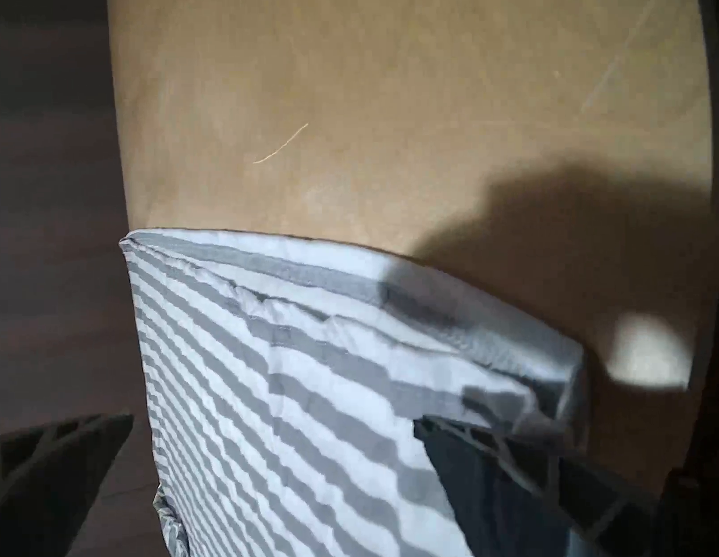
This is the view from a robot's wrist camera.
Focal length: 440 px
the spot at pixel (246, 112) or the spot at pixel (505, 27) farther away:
The spot at pixel (246, 112)
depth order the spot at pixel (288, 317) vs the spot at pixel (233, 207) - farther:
The spot at pixel (233, 207)
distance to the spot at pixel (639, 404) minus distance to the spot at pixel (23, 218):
-73.9cm
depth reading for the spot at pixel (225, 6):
22.4cm
